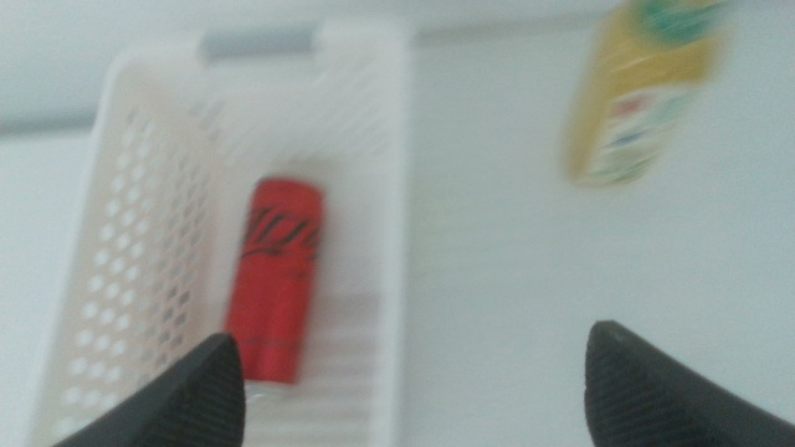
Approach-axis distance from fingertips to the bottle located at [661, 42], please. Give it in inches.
About 7.9in.
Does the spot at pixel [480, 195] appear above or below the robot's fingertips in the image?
The spot at pixel [480, 195] appears above the robot's fingertips in the image.
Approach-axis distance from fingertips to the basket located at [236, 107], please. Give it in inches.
About 11.4in.
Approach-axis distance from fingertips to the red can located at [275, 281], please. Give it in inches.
About 8.6in.
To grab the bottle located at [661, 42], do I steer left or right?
Going by the photo, right.
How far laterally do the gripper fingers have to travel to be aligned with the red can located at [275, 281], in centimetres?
Roughly 8.1cm to the left.
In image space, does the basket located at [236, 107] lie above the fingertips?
Yes.
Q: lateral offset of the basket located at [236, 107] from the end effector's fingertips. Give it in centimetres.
Estimate: 11.4cm to the left.
